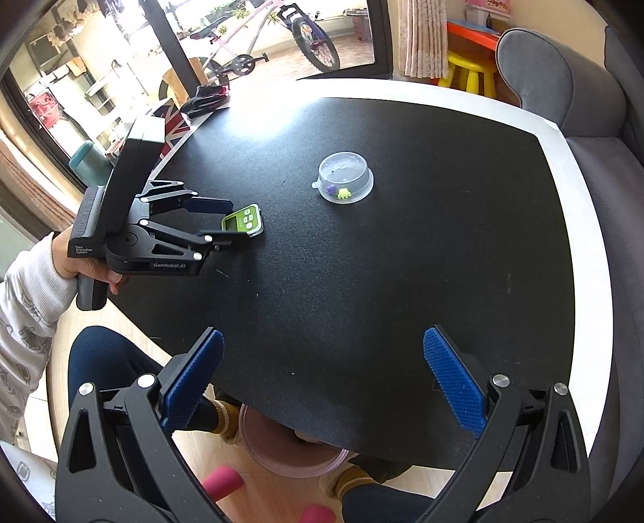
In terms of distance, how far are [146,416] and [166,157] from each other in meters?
0.52

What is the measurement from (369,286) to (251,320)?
0.11 metres

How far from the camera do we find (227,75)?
3.781 ft

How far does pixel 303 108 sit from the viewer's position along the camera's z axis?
36.0 centimetres

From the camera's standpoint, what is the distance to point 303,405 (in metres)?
0.17

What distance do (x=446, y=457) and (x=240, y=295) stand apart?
22.8 cm

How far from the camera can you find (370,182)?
242 millimetres

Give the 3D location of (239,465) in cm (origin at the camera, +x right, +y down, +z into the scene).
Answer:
(-23.1, 57.4, 49.0)

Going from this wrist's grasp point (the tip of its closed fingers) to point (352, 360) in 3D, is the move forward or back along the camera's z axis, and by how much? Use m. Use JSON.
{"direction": "forward", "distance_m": 0.048}

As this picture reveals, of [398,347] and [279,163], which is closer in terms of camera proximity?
[398,347]

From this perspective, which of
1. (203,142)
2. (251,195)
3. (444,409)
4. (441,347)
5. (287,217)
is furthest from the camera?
(203,142)

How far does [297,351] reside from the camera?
0.19m

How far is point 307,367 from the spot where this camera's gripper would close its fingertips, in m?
0.07

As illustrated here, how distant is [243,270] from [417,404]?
0.640ft

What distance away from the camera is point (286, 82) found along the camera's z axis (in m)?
0.44

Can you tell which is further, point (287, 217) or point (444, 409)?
point (287, 217)

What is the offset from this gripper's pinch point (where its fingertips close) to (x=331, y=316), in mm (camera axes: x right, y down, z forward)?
(6, 8, 68)

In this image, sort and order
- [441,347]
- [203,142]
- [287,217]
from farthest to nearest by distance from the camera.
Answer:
[203,142] > [287,217] > [441,347]

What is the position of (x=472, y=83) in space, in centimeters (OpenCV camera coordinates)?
(73.6, -86.6, 80.4)

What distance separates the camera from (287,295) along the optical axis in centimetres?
21.3

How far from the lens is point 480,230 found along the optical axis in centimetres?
20.2

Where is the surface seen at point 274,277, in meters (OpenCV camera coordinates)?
(-0.043, 0.015, 0.224)

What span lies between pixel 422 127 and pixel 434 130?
0.061 ft

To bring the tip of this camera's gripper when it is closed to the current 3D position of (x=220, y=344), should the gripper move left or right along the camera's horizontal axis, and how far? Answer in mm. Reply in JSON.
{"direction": "left", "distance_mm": 48}

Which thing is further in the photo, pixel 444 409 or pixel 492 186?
pixel 492 186

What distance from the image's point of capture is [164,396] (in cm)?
6.1

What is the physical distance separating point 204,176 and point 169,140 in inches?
7.88
